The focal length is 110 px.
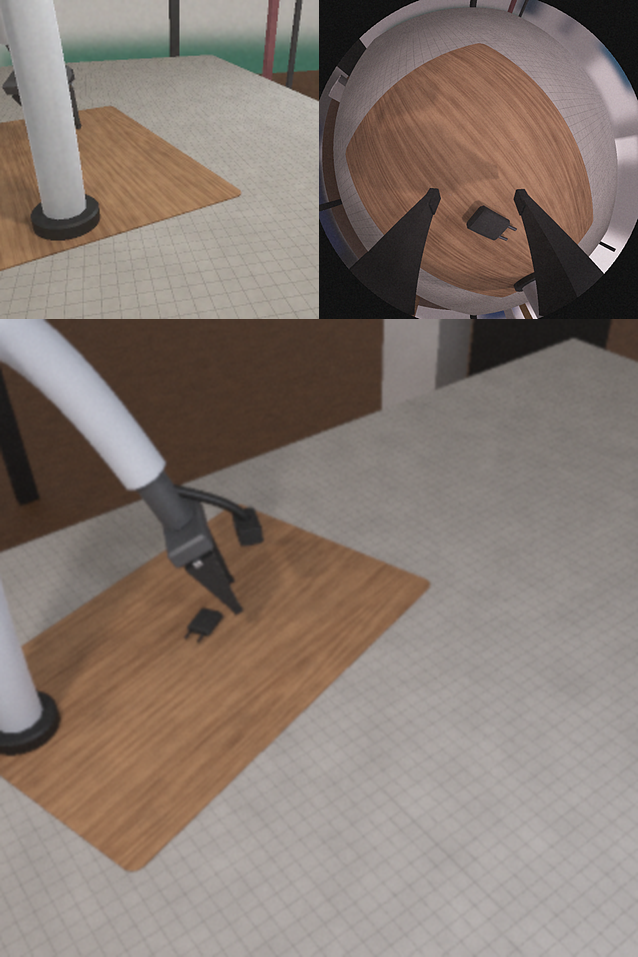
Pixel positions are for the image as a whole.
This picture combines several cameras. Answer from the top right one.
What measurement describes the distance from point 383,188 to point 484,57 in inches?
10.52

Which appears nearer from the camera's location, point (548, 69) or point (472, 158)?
point (472, 158)

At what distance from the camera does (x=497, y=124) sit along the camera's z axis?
12.1cm

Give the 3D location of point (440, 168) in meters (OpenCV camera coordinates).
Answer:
(-0.042, 0.010, 0.113)

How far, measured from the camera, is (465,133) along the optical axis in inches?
4.60

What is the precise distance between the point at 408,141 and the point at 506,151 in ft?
0.40

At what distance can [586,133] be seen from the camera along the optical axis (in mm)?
145

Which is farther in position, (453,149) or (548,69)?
(548,69)

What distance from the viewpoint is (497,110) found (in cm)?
12.2

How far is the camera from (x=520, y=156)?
0.12 meters

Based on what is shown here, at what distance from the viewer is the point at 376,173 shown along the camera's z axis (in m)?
0.10

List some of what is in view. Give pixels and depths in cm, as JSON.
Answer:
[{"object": "charger", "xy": [488, 224], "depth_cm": 10.2}]

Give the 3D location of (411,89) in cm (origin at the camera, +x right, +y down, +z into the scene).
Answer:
(-9.8, -10.4, 11.1)

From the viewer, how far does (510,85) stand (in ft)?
0.41

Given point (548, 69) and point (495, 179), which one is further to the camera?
point (548, 69)

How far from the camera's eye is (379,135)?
10.4 cm

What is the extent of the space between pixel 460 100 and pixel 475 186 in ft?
0.35

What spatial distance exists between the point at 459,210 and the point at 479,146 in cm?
7.9
